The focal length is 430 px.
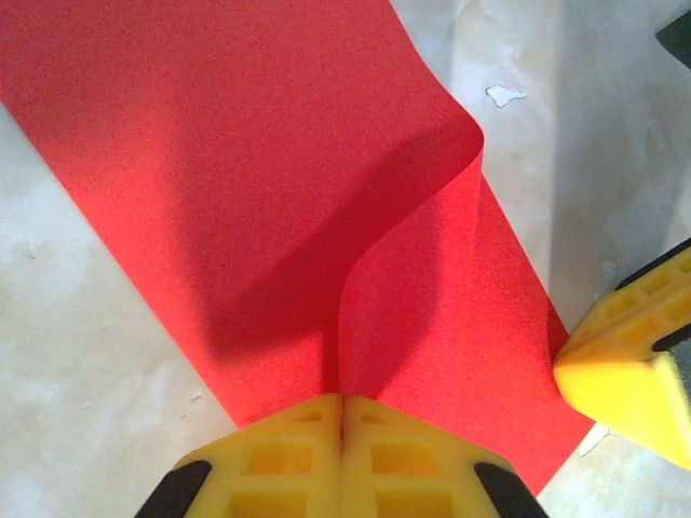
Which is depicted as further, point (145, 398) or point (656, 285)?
point (656, 285)

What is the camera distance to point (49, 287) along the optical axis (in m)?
0.084

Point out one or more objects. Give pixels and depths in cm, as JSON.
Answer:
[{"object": "sheet", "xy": [217, 162], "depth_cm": 9.8}]

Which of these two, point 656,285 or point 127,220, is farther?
point 656,285

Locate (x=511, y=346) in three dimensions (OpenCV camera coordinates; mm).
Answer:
(53, 26, 130)

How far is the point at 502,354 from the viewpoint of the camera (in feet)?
0.421

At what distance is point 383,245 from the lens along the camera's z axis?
4.49 inches

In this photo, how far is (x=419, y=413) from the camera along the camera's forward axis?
0.379ft

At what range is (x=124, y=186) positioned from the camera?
0.090 m

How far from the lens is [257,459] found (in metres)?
0.071

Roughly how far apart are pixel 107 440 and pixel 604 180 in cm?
17.1

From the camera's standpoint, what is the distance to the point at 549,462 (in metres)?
0.133

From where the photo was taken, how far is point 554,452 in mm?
134

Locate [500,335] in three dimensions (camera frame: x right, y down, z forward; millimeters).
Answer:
(49, 22, 128)

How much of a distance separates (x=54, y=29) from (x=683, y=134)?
0.219 m

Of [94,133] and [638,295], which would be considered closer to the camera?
[94,133]

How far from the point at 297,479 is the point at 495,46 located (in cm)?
13.7

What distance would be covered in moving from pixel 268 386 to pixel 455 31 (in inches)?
4.58
